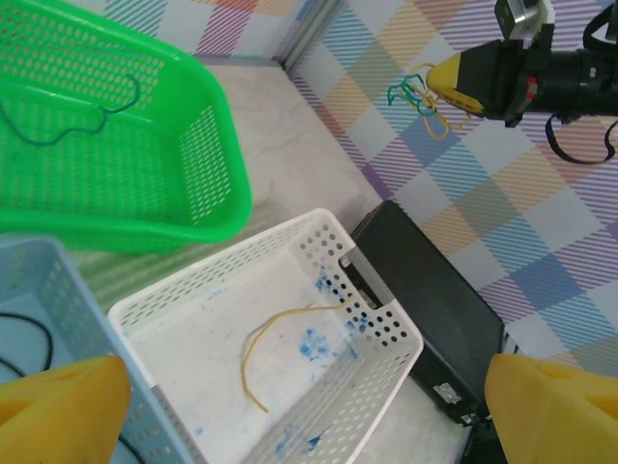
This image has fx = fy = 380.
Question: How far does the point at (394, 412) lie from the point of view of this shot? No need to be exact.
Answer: 19 in, roughly.

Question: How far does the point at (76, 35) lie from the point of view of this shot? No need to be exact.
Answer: 15 in, roughly.

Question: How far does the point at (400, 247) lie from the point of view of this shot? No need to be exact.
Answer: 22 in, roughly.

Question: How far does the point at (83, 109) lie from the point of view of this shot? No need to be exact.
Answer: 17 in, roughly.

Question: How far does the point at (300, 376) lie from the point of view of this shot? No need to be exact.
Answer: 17 in, roughly.

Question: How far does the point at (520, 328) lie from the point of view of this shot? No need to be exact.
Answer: 29 in, roughly.

